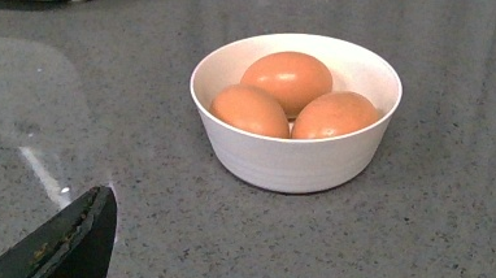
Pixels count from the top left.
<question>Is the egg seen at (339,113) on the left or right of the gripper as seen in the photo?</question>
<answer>Right!</answer>
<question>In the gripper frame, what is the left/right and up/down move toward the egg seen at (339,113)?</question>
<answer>Move the gripper 2.5 centimeters right and 7.5 centimeters down.</answer>
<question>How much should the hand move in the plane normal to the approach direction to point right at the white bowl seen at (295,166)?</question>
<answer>It's 0.2 centimeters right and 9.2 centimeters down.</answer>
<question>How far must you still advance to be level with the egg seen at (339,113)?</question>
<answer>Close to 14.8 centimeters.</answer>
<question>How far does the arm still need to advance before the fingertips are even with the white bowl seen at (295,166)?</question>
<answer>Roughly 12.6 centimeters.</answer>
